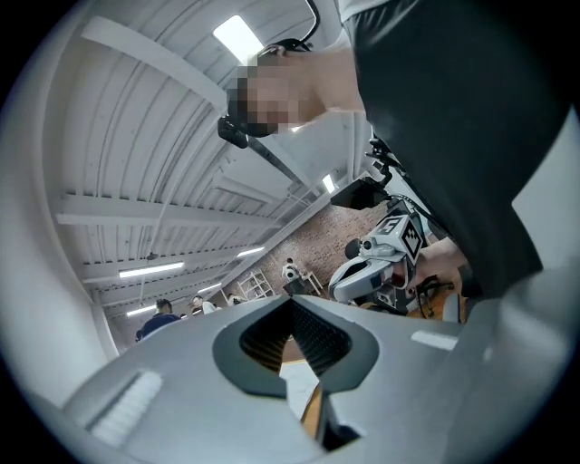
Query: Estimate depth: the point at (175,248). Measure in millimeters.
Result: about 2686 mm
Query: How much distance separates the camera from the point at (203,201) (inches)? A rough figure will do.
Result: about 86 in
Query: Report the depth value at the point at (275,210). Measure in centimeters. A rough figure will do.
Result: about 431 cm
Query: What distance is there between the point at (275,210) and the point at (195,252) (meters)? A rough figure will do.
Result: about 2.71 m
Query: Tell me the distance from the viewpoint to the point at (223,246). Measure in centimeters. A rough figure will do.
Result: about 417 cm
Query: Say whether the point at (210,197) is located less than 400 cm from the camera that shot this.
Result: yes
